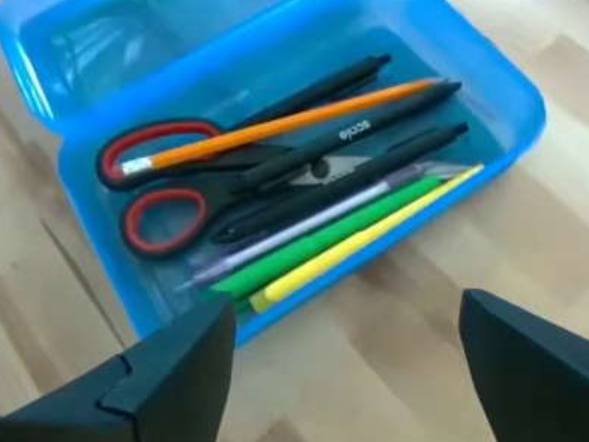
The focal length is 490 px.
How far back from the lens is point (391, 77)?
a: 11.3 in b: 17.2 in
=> a
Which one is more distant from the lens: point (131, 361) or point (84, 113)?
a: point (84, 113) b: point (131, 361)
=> a
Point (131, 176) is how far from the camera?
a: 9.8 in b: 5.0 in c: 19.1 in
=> a
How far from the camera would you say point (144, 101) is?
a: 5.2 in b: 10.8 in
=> b
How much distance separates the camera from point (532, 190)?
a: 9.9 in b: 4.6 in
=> a
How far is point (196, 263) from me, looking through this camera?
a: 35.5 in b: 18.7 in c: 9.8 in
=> c
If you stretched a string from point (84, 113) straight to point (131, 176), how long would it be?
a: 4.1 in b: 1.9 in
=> b
